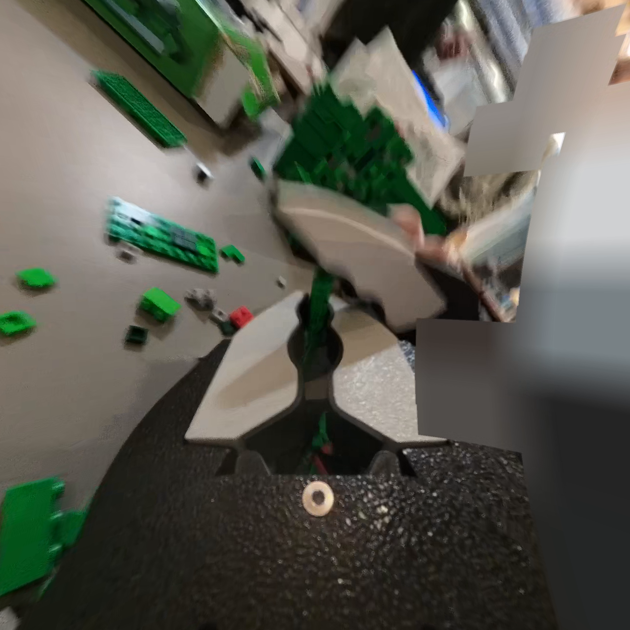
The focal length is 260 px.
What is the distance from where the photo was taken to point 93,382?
0.11 m

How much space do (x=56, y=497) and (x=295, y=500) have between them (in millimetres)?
85

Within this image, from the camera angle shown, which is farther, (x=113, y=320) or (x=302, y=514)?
(x=113, y=320)

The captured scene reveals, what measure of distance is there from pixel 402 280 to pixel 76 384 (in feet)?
0.44

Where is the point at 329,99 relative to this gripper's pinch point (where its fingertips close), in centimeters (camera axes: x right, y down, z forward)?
(1.7, -25.1, 17.6)

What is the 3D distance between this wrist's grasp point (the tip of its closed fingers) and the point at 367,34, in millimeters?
1328

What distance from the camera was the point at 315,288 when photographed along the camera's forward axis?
0.11 meters

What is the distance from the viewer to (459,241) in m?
3.29

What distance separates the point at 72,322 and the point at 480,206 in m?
1.66

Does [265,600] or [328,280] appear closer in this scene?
[265,600]

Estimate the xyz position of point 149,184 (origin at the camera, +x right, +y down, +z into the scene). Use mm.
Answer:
(-119, -93, 189)

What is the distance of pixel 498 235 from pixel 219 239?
5485mm

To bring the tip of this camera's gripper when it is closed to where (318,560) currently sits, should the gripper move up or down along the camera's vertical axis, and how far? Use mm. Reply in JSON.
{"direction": "down", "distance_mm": 48}

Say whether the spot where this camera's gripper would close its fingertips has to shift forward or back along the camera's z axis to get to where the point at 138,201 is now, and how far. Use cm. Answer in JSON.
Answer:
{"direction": "forward", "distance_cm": 3.0}

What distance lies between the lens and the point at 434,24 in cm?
100.1

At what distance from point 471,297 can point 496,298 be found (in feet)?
10.40

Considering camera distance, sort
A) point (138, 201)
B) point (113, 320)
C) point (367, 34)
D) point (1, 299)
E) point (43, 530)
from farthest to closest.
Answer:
point (367, 34) > point (138, 201) > point (113, 320) > point (1, 299) > point (43, 530)

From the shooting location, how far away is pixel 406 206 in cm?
41.3

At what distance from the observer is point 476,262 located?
148.35 inches

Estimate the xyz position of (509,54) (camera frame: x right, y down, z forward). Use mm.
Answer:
(2724, -3648, 3704)

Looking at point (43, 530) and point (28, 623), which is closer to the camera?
point (28, 623)

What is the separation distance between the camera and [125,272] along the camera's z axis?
141 millimetres

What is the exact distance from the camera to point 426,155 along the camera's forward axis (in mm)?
465

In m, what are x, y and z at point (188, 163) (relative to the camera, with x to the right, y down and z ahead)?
(-0.115, -0.137, 0.239)

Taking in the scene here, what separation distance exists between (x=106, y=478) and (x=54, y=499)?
51 mm

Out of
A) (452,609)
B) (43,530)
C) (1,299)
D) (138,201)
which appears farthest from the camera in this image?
(138,201)

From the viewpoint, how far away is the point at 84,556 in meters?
0.04
